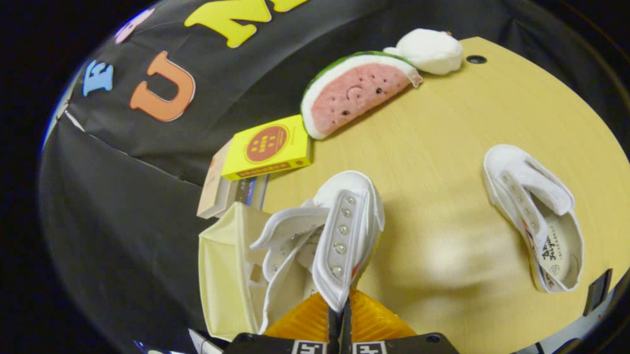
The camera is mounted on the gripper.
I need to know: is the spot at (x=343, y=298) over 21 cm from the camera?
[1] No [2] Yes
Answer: 1
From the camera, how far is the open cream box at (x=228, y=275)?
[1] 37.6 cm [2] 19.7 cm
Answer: 1
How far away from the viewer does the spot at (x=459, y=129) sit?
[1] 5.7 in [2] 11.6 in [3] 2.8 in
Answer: 2
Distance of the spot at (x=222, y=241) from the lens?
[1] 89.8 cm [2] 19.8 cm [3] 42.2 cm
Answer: 3
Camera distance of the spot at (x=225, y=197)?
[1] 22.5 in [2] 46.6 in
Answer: 1
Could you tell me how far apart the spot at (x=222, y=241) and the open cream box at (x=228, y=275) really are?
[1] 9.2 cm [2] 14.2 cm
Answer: 1
